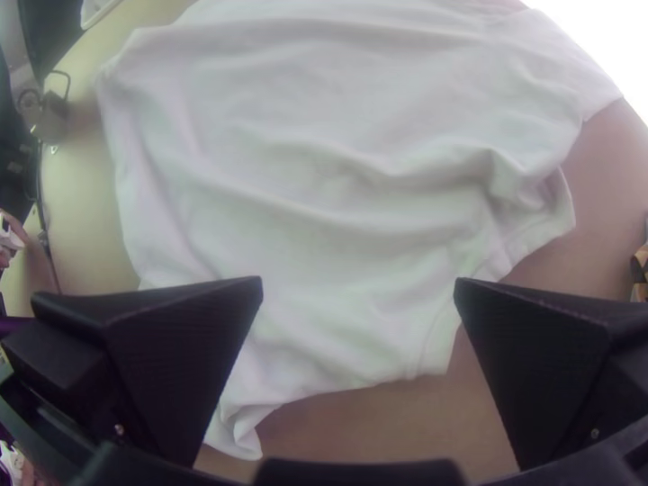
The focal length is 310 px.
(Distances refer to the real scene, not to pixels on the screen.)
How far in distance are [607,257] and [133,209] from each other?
50.5 centimetres

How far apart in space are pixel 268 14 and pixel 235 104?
0.14 meters

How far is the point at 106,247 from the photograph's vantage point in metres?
0.30

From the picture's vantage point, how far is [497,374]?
0.244 feet

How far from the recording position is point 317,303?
0.26 meters

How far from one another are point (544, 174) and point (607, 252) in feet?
0.38

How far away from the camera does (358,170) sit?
0.26 m

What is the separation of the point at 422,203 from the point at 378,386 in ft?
0.53

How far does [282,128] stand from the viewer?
283mm

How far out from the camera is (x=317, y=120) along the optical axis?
278mm

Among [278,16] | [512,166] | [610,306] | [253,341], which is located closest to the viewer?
[610,306]

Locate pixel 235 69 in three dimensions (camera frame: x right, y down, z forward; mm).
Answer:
(-108, -194, 305)

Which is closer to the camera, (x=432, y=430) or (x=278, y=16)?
(x=432, y=430)

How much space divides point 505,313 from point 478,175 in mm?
203

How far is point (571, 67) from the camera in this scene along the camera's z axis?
238 millimetres

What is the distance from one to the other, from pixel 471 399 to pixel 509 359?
201 mm

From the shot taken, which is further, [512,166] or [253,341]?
[253,341]

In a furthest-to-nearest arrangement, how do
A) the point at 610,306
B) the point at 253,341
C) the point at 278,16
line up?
1. the point at 278,16
2. the point at 253,341
3. the point at 610,306

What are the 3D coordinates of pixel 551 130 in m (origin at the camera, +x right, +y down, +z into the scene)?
(0.207, -0.099, 0.213)

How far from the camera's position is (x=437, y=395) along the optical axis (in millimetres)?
228

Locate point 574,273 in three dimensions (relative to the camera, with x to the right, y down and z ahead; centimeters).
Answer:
(22.9, 3.6, 21.7)

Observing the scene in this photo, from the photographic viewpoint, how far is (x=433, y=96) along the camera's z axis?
262 mm
